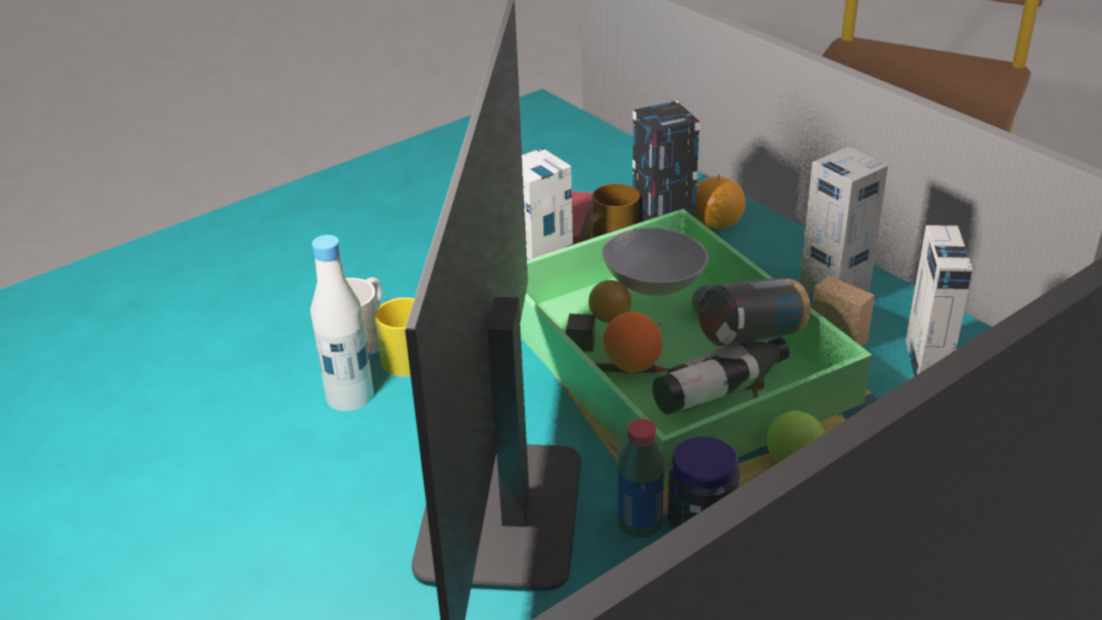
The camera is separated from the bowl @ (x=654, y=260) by 1.7 meters.
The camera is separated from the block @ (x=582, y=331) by 1.6 meters.
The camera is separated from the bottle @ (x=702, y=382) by 1.4 meters.
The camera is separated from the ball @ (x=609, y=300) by 1.6 meters.
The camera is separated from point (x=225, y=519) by 1.4 meters.
